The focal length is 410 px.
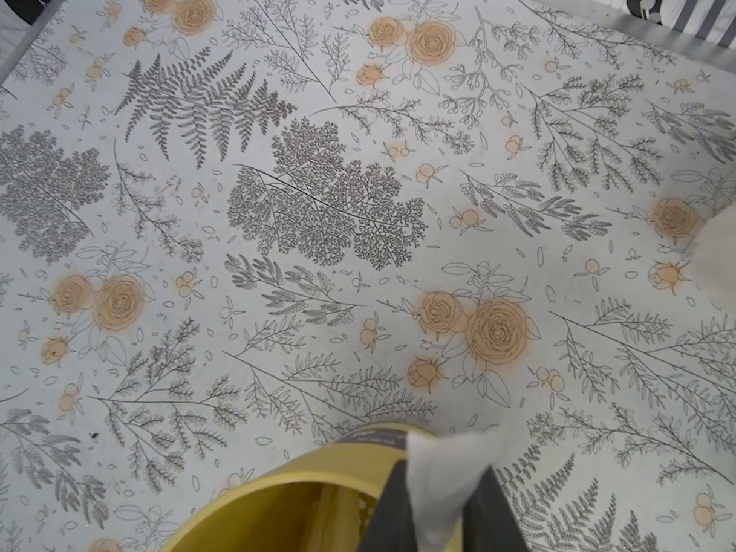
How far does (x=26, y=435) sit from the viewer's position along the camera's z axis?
1.122 ft

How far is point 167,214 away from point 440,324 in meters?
0.228

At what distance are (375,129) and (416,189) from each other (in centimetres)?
5.8

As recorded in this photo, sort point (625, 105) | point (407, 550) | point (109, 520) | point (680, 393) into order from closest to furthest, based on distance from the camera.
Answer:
point (407, 550) → point (680, 393) → point (625, 105) → point (109, 520)

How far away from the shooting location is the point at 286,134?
33.3 centimetres

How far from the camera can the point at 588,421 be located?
24.1cm

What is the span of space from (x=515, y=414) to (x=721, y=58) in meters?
0.298

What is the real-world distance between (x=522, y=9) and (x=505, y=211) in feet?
0.528

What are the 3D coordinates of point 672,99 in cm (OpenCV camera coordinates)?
(22.2, -12.0, 25.6)

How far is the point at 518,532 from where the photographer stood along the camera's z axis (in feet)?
0.235

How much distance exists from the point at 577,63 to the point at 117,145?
1.236 feet

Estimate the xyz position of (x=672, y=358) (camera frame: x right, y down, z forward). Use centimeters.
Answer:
(19.3, 5.0, 23.2)

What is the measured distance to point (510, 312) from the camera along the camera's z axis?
264mm

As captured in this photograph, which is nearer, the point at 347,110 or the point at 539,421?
the point at 539,421

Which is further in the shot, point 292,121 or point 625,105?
point 292,121

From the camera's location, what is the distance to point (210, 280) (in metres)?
0.327

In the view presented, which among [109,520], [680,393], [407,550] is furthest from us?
[109,520]

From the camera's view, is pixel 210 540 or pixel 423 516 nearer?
pixel 423 516

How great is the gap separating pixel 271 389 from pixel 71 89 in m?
0.308

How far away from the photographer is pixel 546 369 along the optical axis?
0.827 ft

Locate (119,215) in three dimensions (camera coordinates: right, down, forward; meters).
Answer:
(-0.190, -0.046, 0.358)

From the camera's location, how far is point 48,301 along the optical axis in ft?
1.178

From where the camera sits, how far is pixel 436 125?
0.989 feet
